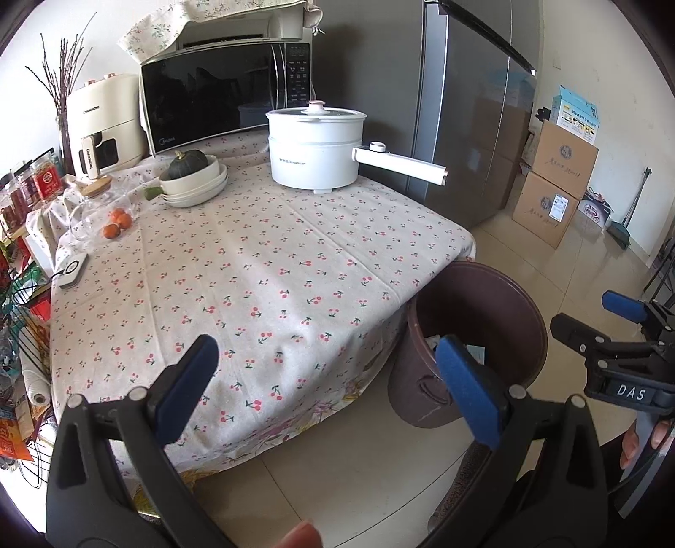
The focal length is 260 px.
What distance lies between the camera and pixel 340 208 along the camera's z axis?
0.513m

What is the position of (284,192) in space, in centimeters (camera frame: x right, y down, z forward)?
(-9.7, -16.8, 57.3)

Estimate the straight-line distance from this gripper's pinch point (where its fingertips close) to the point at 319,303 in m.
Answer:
0.188

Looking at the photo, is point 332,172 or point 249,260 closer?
point 249,260

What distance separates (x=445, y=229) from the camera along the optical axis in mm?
467

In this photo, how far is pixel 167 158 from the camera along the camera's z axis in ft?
1.815

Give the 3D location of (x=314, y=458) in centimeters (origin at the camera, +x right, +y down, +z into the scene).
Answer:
(-2.3, 38.9, 41.7)

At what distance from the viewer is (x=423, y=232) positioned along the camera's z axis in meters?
0.452

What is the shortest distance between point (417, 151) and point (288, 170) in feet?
1.131

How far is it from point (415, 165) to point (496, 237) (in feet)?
2.571

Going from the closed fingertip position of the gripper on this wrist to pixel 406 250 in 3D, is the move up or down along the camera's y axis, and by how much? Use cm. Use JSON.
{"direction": "up", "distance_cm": 5.9}

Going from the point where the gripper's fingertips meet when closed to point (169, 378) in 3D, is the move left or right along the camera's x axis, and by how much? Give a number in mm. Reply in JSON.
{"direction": "left", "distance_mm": 53}

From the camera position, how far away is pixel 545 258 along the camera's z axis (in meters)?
0.905

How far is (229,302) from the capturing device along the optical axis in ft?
1.081

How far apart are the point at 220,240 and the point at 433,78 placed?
599 millimetres

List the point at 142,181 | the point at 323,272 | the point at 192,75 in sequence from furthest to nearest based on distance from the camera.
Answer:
1. the point at 142,181
2. the point at 192,75
3. the point at 323,272

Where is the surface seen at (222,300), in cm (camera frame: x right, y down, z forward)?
(-14.1, 4.8, 33.0)

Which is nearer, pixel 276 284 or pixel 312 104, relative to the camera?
pixel 276 284

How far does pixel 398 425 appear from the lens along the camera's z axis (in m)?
0.469

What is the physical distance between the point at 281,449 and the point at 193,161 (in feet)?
2.133

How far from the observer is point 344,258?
390mm

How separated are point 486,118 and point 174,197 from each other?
2.979 feet

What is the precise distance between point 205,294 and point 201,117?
1.542 ft

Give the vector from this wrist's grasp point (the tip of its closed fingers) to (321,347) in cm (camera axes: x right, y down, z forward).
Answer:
(-0.5, 5.6, 14.6)

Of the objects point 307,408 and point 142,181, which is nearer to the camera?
point 307,408

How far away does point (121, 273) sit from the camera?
356 millimetres

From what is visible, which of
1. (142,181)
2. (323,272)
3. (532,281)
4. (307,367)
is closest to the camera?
(307,367)
